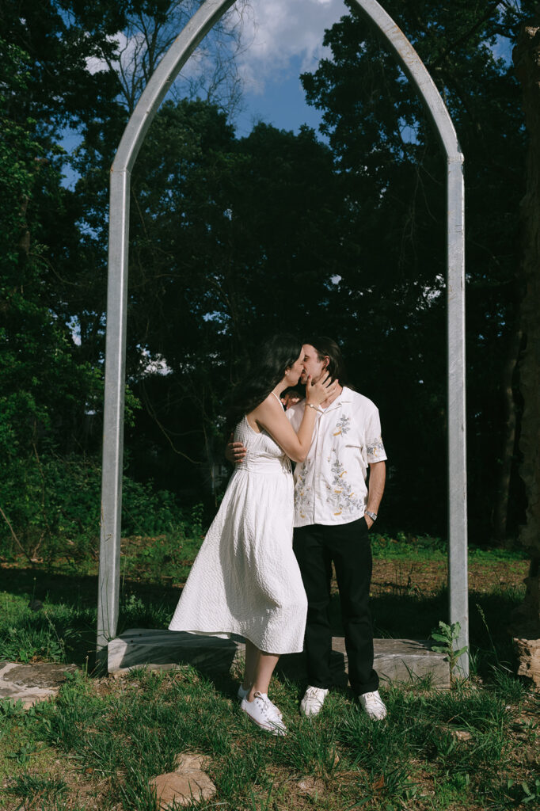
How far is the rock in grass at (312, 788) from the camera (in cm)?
243.2
